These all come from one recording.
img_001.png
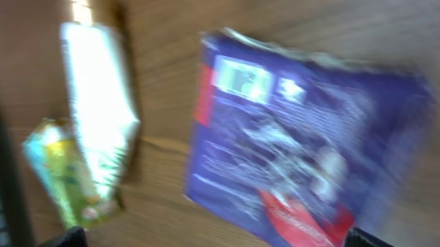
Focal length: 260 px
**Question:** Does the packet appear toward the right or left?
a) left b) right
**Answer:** a

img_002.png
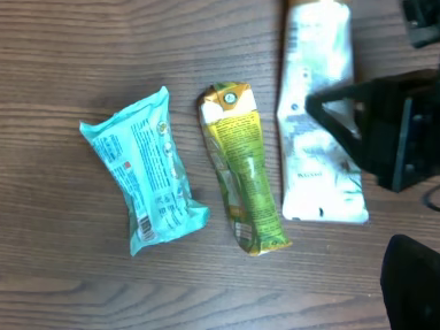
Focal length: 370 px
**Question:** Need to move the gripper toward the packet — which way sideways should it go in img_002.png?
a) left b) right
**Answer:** a

